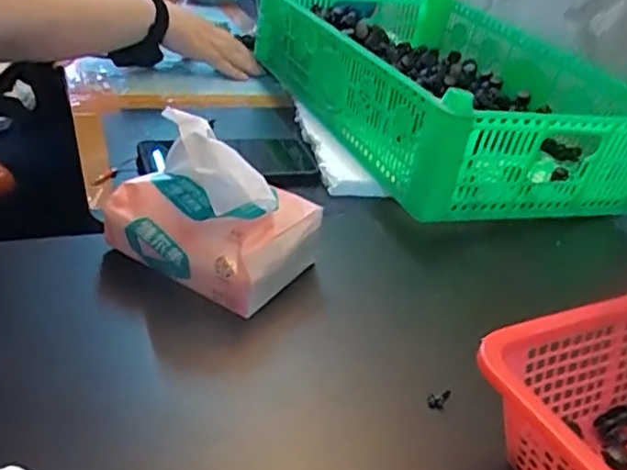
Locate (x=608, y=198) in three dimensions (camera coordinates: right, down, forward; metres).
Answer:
(0.291, -0.035, 0.641)

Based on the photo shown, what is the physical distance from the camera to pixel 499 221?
1.953 feet

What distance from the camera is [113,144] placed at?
75.4 cm

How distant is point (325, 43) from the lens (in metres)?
0.73

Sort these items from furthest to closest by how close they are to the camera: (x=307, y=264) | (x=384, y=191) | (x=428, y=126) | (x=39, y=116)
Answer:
(x=39, y=116)
(x=384, y=191)
(x=428, y=126)
(x=307, y=264)

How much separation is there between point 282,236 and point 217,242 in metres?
0.04

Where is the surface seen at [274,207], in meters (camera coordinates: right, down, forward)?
(-0.028, -0.019, 0.451)

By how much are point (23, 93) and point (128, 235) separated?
24.64 inches

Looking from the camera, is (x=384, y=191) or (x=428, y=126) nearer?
(x=428, y=126)

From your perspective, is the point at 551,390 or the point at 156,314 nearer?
the point at 551,390

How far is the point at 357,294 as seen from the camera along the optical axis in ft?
1.61

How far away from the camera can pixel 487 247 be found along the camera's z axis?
570mm

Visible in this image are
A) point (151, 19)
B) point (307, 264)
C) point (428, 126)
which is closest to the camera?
point (307, 264)

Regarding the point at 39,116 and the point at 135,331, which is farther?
the point at 39,116

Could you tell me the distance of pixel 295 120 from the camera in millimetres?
755

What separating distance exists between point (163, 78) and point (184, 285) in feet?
1.60

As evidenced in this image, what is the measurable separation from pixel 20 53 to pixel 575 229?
2.014ft

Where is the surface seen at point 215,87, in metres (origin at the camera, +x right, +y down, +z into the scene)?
(-0.134, -0.200, 0.876)

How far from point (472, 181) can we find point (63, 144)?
0.65m

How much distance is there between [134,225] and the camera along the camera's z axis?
45.1cm

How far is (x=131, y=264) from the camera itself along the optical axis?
47.4 centimetres

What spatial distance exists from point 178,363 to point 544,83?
1.887 feet

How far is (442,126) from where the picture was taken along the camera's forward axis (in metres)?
0.52
